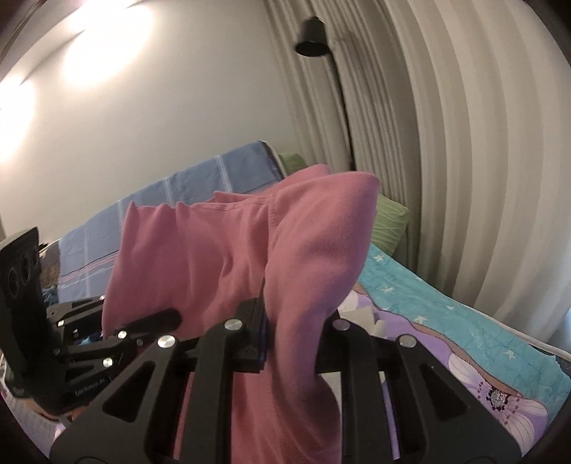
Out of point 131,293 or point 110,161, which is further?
point 110,161

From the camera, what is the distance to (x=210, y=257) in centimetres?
17.6

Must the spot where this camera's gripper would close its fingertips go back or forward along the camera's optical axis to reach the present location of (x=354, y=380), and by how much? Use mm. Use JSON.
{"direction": "back", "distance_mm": 80}

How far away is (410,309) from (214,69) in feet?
5.029

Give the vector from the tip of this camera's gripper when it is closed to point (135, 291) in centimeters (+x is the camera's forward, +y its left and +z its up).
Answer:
(1.6, 12.8, -1.9)

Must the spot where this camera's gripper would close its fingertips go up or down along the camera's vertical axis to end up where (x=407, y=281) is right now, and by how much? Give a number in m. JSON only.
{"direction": "down", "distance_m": 0.111}

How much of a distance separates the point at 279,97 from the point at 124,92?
105.3 centimetres

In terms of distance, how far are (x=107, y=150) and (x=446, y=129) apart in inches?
67.15

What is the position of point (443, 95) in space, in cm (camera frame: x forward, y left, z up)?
(45.4, -48.3, 39.9)

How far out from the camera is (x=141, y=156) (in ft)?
3.490

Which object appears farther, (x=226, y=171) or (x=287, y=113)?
(x=287, y=113)

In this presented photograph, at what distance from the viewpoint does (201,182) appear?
105.7 cm

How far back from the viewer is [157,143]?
3.550 feet

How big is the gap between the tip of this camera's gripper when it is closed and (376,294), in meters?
0.460

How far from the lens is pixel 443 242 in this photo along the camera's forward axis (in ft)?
2.248

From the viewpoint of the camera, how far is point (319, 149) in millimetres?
1228

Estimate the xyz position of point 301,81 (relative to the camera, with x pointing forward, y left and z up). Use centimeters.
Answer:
(105.8, -8.4, 82.4)

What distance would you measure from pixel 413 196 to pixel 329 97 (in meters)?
0.620

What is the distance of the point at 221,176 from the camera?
3.531 ft

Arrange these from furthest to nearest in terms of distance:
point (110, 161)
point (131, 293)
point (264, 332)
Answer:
point (110, 161)
point (131, 293)
point (264, 332)

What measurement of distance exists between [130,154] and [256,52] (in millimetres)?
1036

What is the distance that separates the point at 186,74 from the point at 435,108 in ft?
4.385

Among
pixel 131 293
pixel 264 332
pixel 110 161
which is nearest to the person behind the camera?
pixel 264 332

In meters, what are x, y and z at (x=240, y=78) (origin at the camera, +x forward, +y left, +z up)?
(1.139, 0.291, 0.928)

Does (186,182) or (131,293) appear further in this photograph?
(186,182)

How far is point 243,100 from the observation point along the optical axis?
119.0 cm

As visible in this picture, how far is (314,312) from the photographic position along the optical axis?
7.2 cm
